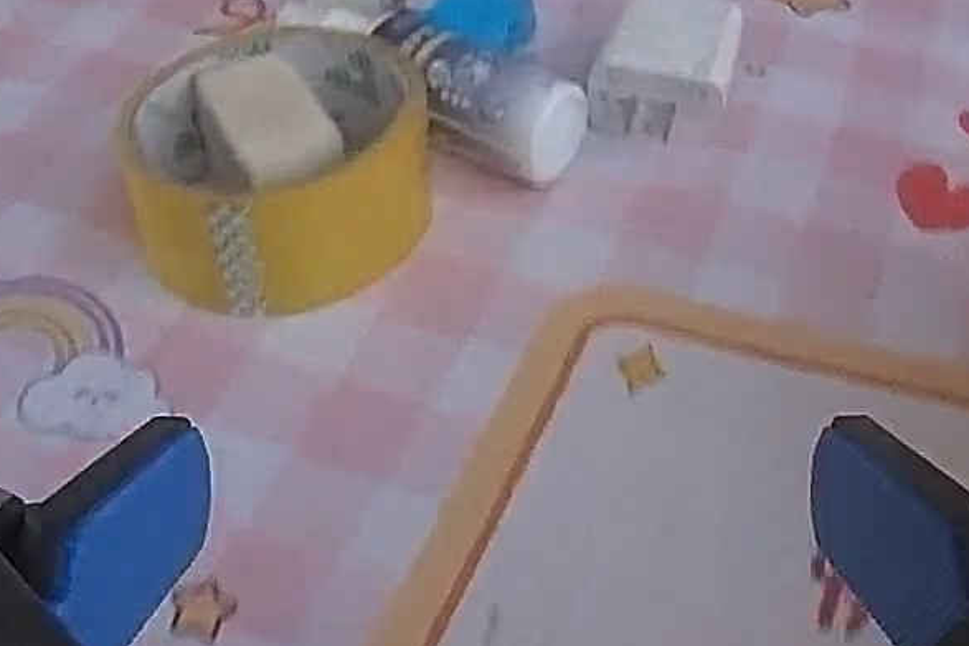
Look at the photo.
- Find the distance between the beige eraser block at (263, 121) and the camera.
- 349 mm
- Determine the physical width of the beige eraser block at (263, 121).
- 36 mm
